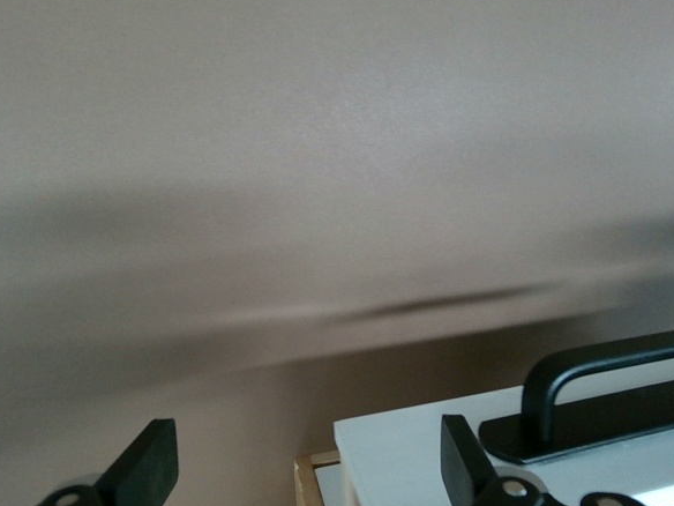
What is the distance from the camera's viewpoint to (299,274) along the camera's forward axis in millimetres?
311

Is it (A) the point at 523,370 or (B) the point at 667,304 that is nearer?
(A) the point at 523,370

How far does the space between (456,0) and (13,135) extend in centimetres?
28.9

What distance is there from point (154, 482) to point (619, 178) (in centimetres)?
38.9

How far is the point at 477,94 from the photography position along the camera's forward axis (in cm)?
31.8

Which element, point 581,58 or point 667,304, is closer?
point 581,58

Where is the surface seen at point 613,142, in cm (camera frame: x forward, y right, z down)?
(35.4, 22.1, -8.8)

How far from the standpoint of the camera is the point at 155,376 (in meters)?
0.301

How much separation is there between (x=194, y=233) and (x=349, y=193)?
0.348 feet

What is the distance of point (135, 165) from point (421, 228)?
196 millimetres

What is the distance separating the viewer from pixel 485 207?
0.337 meters

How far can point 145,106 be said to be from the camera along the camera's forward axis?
0.878ft

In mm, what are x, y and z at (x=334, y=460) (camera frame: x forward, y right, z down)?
(336, -2, 157)

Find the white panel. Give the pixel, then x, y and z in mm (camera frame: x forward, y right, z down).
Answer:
(428,459), at (195, 40, 90)

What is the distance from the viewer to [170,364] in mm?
302

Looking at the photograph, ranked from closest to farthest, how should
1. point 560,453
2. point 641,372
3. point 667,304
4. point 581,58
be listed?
1. point 560,453
2. point 641,372
3. point 581,58
4. point 667,304

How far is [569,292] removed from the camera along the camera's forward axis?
0.372m

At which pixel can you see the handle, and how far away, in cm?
(615, 356), 19.6 cm

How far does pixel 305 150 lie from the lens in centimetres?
29.6
